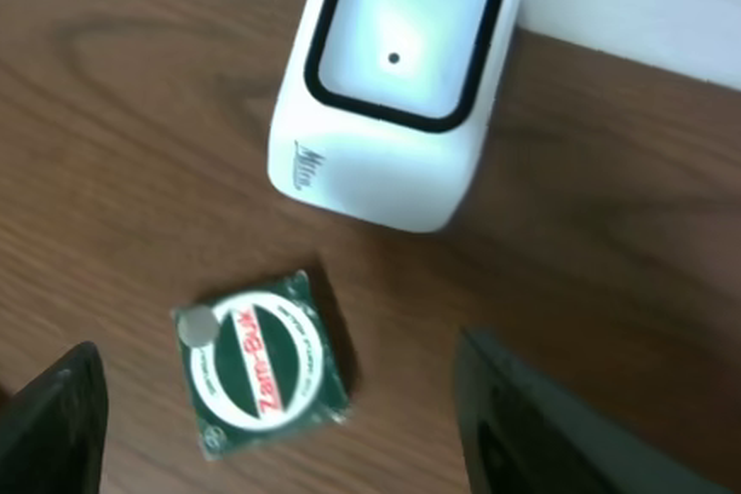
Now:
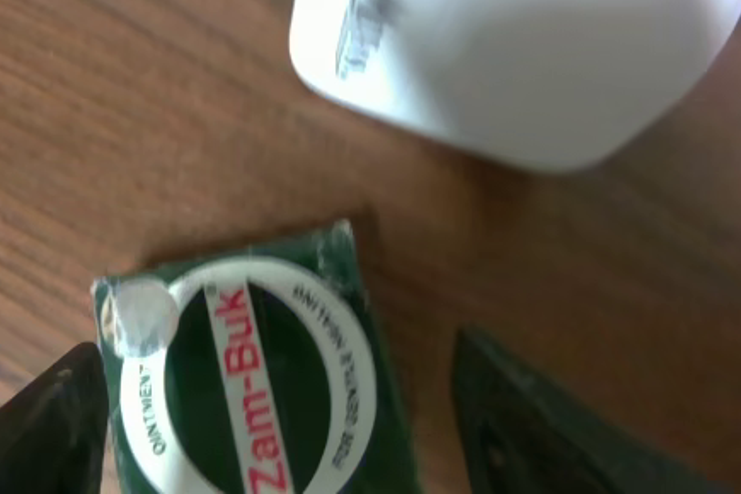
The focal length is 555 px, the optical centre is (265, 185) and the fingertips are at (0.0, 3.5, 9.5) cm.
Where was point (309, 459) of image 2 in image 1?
[289, 392]
